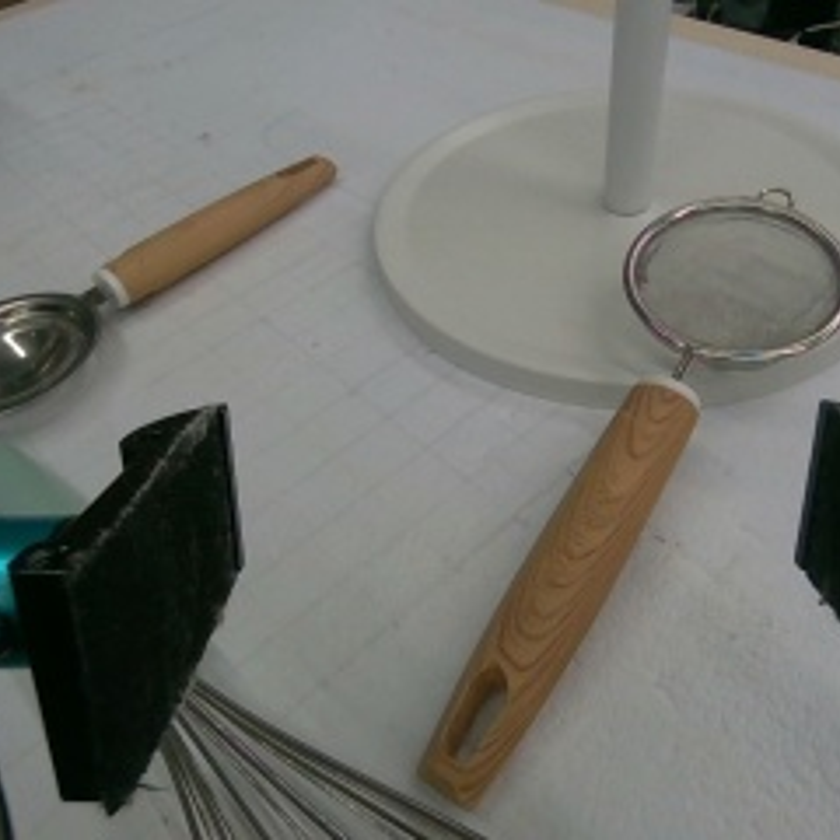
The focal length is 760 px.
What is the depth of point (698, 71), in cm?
40.8
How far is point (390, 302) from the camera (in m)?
0.30
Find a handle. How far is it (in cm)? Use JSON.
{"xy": [582, 551], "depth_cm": 18.8}
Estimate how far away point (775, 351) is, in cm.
22.2
